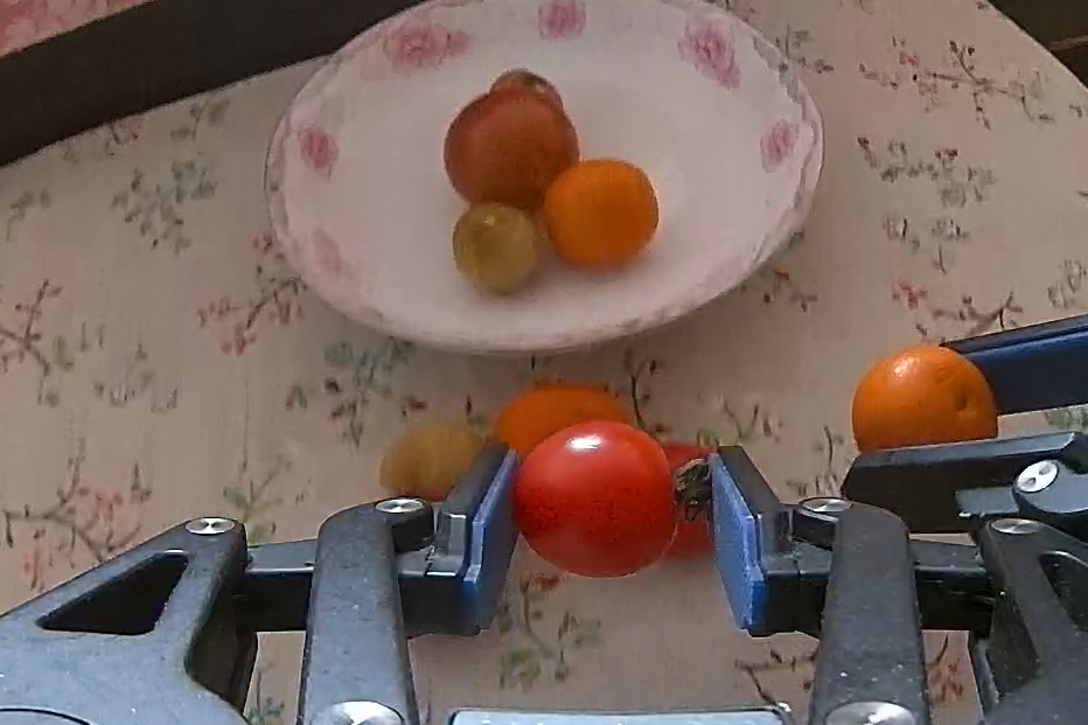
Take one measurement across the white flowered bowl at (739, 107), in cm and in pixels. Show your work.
Actual span ≈ 17.6 cm
Edges: (267, 191), (823, 140)
Span in pixels = sqrt((823 - 267)^2 + (191 - 140)^2) = 558 px
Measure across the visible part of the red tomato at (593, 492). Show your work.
Actual span ≈ 2.6 cm
Edges: (585, 423), (603, 577)
Span in pixels = sqrt((603 - 585)^2 + (577 - 423)^2) = 155 px
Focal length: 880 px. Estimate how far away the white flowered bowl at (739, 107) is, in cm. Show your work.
Distance = focal length * actual span / span in pixels = 880 * 17.6 / 558 = 27.8 cm
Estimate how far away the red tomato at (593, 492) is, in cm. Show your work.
Distance = focal length * actual span / span in pixels = 880 * 2.6 / 155 = 14.8 cm
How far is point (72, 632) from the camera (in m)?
0.069
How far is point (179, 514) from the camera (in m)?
0.217
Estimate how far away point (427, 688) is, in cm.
18.9
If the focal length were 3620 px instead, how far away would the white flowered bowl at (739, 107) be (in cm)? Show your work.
Distance = focal length * actual span / span in pixels = 3620 * 17.6 / 558 = 114.2 cm
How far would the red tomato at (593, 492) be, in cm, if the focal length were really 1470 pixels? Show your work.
Distance = focal length * actual span / span in pixels = 1470 * 2.6 / 155 = 24.7 cm
